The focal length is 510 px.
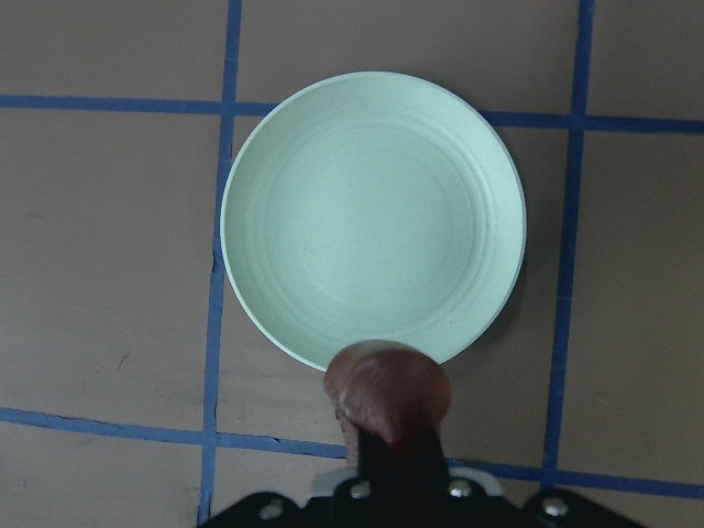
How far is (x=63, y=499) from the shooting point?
0.391 meters

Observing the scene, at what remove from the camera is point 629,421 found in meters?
0.342

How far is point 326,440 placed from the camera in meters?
0.367

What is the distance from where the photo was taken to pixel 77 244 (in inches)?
15.07

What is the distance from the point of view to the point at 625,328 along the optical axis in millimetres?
341

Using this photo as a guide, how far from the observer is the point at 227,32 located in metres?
0.364

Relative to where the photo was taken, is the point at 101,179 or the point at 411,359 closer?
the point at 411,359

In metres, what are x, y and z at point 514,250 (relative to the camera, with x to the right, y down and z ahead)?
(0.101, -0.008, 0.327)

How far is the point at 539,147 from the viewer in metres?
0.343

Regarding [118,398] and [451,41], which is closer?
[451,41]

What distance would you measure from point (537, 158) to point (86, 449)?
394 mm

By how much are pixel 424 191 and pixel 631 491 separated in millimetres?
247

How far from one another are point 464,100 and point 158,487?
0.359 metres

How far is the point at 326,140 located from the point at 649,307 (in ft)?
0.805

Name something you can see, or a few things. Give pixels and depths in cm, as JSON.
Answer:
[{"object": "brown bun", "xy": [387, 387], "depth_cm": 14.0}]

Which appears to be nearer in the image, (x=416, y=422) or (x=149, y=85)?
(x=416, y=422)

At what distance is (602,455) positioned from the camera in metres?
0.345

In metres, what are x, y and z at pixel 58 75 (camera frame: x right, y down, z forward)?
(-0.224, -0.141, 0.380)
